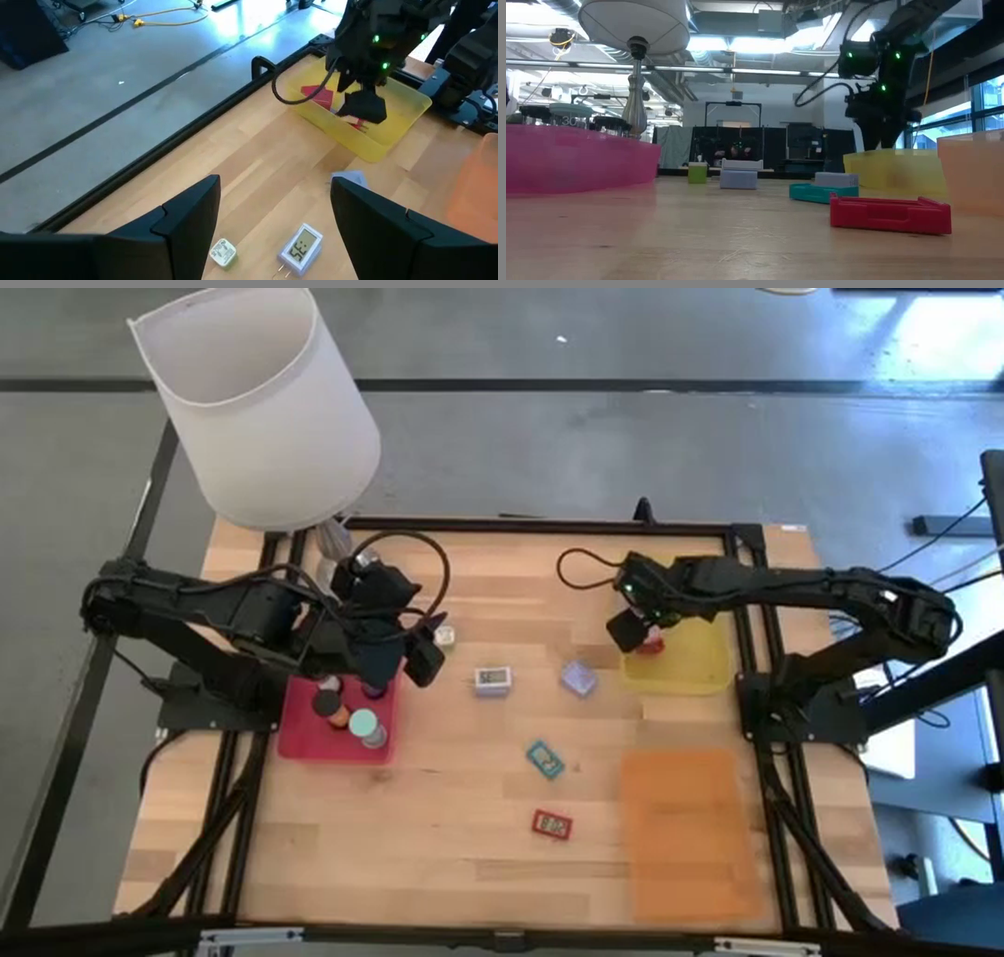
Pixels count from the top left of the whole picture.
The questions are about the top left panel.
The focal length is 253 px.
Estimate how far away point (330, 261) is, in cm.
39.3
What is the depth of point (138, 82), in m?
2.005
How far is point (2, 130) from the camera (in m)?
1.736
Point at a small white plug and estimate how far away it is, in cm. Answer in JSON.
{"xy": [223, 250], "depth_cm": 37.1}
